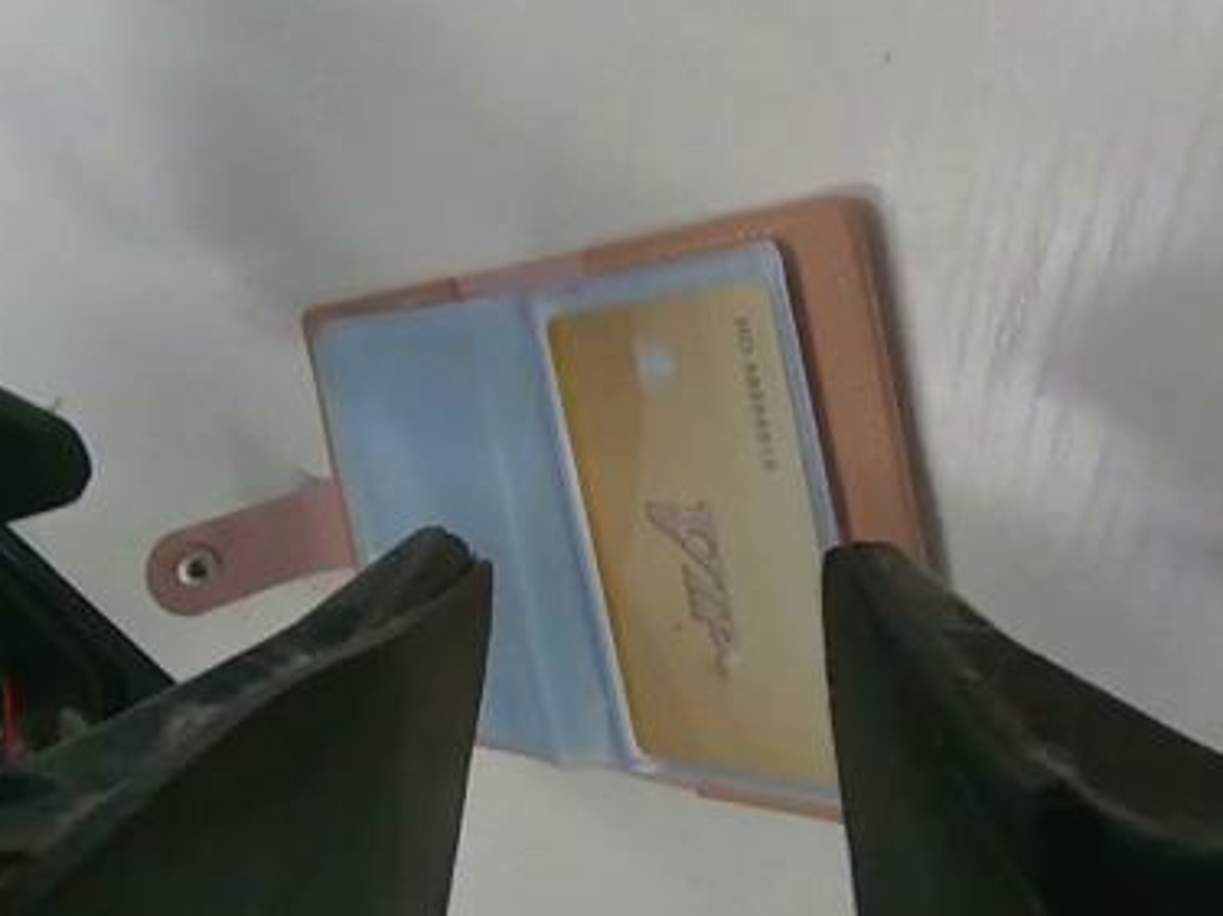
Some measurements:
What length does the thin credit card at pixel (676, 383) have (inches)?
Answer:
3.4
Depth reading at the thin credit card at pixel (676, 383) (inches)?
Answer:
8.7
